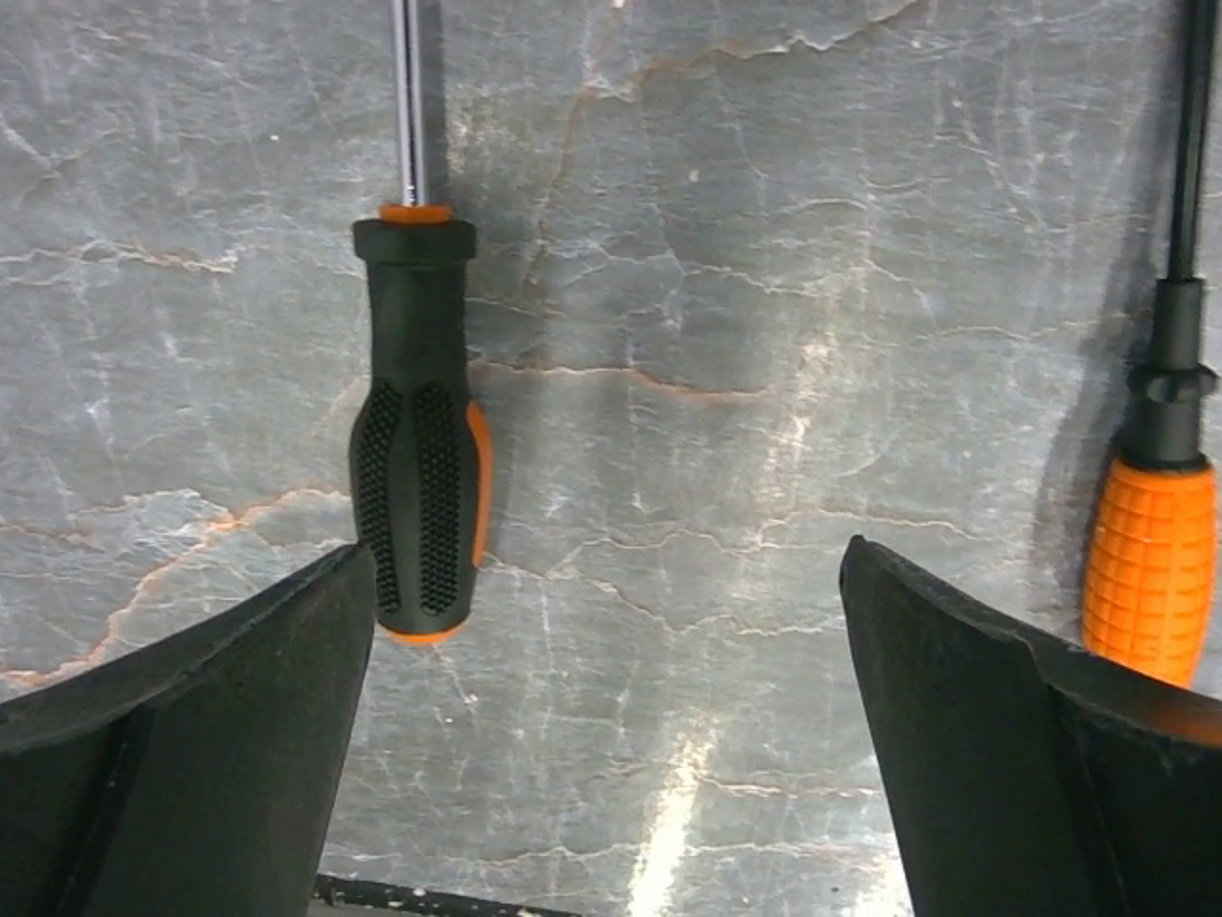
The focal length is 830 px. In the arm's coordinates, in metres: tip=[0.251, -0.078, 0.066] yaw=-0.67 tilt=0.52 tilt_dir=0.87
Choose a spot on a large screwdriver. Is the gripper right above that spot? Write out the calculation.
Large screwdriver: at (419, 444)
Spot straight below the gripper: (607, 454)
Offset right in the picture ≈ -0.038 m
Offset up in the picture ≈ 0.013 m
Picture right, in the arm's axes = (cos(yaw), sin(yaw)) = (cos(-0.67), sin(-0.67)) = (0.784, -0.621)
Picture up, in the arm's axes = (-sin(yaw), cos(yaw)) = (0.621, 0.784)
Move = offset right · picture right + offset up · picture up = -0.038 · (0.784, -0.621) + 0.013 · (0.621, 0.784) = (-0.022, 0.034) m
Target = tip + move = (0.251, -0.078) + (-0.022, 0.034) = (0.229, -0.044) m
Distance to move = √((-0.022)² + 0.034²) = 0.040 m
Lined up (within 0.02 m)? 0.040 ≥ 0.02, so no
